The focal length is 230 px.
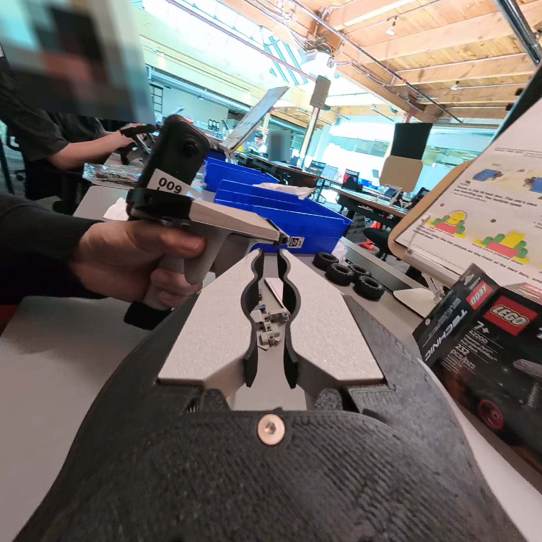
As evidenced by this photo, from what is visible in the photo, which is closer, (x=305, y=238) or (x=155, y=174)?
(x=155, y=174)

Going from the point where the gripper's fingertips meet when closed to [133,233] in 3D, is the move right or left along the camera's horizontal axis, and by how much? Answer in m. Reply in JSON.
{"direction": "left", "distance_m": 0.105}

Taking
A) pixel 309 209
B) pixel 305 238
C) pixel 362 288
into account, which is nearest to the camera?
pixel 362 288

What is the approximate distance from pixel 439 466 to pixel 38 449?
216 mm

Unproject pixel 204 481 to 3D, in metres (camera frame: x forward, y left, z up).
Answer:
(0.042, 0.012, -0.039)

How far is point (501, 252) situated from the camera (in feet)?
1.14

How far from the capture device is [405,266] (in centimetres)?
262.4

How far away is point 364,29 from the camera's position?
14.096ft

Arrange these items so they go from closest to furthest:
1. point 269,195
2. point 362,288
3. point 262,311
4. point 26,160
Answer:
point 262,311
point 362,288
point 269,195
point 26,160

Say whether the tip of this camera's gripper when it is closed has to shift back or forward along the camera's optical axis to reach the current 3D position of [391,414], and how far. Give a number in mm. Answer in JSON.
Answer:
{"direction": "back", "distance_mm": 97}

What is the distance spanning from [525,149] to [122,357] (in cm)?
66.0

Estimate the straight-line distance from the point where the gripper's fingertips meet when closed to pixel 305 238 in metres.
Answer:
0.40

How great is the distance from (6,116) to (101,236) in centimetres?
118.7

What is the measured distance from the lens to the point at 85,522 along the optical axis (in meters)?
0.04

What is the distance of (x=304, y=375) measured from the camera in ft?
0.23

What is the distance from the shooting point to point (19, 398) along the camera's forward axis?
0.16 meters

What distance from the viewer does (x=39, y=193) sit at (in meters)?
1.11

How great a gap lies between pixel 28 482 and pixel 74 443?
147 millimetres

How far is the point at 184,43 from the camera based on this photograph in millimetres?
4732

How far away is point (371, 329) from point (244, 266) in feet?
0.20

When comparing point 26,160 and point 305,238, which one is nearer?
point 305,238

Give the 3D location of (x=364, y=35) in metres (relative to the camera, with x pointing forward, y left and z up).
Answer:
(4.470, -1.845, 4.636)

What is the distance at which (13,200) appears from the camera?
20.8 cm

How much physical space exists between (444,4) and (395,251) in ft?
17.61

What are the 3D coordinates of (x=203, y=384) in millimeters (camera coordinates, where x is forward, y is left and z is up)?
(62, 18, -31)

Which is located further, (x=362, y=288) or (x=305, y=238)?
(x=305, y=238)

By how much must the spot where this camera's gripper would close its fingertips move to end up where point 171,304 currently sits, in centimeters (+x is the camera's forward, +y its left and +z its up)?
(4.4, 8.6, -4.4)
